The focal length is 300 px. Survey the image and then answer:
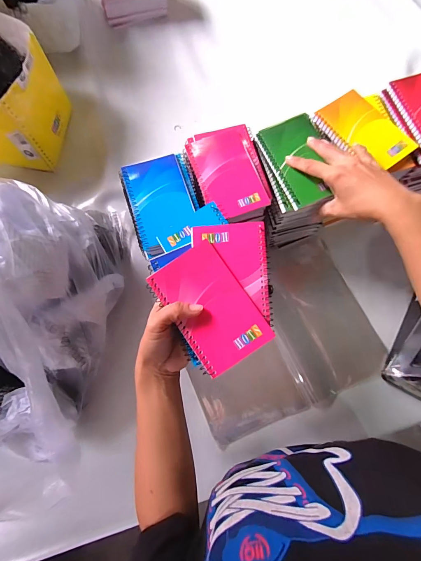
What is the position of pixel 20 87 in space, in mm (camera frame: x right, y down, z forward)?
(-286, -287, 474)

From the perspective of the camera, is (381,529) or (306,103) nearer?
(381,529)

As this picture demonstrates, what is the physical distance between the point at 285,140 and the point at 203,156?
0.396 feet

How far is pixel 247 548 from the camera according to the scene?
211 mm

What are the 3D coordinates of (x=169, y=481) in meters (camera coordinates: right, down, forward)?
(-0.046, 0.226, 0.323)

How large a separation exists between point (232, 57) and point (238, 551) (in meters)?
0.830

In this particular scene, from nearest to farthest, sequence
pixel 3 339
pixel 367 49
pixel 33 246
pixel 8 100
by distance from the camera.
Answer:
pixel 3 339
pixel 33 246
pixel 8 100
pixel 367 49

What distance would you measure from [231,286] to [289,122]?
0.287 m

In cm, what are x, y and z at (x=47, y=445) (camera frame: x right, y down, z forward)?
(-19.6, 19.9, 34.6)

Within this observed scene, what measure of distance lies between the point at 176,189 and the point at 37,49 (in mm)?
339

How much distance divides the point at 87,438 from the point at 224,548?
331 millimetres

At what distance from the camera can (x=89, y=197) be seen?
579mm

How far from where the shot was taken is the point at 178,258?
34.7 centimetres

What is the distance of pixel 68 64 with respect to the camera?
66.0 centimetres

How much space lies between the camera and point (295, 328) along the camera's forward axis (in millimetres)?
518

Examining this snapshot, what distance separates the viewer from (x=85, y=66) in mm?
658

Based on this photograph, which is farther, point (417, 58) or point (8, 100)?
point (417, 58)

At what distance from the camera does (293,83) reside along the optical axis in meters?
0.680

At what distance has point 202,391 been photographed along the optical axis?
0.486m

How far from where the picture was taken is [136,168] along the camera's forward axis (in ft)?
1.468

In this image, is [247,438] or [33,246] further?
[247,438]

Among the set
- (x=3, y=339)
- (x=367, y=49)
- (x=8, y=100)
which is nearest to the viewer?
(x=3, y=339)
